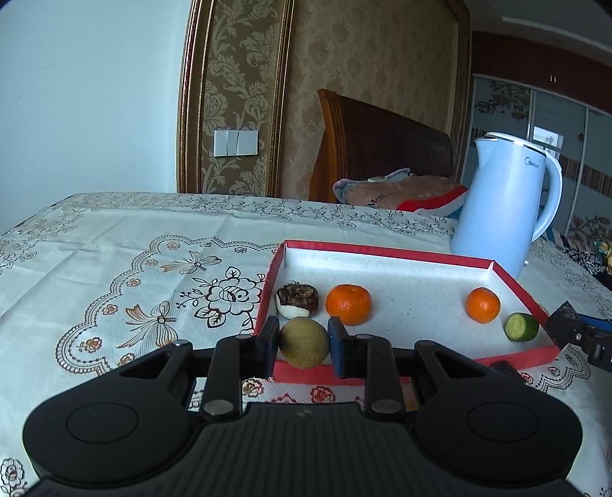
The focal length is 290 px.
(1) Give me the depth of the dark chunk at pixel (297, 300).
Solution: 10.3 in
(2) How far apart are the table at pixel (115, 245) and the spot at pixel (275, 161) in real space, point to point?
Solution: 31.9 in
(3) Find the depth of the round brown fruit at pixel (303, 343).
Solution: 5.2 in
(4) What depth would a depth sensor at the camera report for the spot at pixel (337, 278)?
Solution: 13.6 in
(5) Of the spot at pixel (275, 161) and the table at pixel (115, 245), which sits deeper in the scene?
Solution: the spot at pixel (275, 161)
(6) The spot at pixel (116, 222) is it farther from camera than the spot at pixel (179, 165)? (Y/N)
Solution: N
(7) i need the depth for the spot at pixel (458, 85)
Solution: 87.1 in
